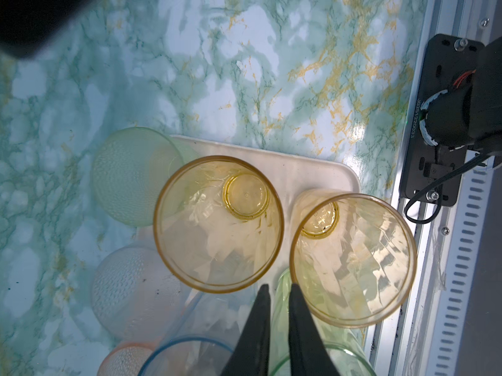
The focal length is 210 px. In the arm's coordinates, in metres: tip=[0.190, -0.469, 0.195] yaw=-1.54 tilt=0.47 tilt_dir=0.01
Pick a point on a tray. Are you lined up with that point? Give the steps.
Tray: pixel (316, 169)
Going straight down, the gripper lands at: (275, 256)
Error right in the picture ~ 0.055 m
Error up in the picture ~ 0.057 m
Picture right, in the arm's axes = (cos(yaw), sin(yaw)) = (cos(-1.54), sin(-1.54)) = (0.031, -1.000)
Picture up, in the arm's axes = (-sin(yaw), cos(yaw)) = (1.000, 0.031)
Move = error right * picture right + error up * picture up = 0.055 * (0.031, -1.000) + 0.057 * (1.000, 0.031) = (0.059, -0.053) m
New position = tip + move = (0.190, -0.469) + (0.059, -0.053) = (0.249, -0.522) m
Length of the move = sqrt(0.059**2 + (-0.053)**2) = 0.079 m
Lined up (within 0.02 m)? 0.079 >= 0.02, so no
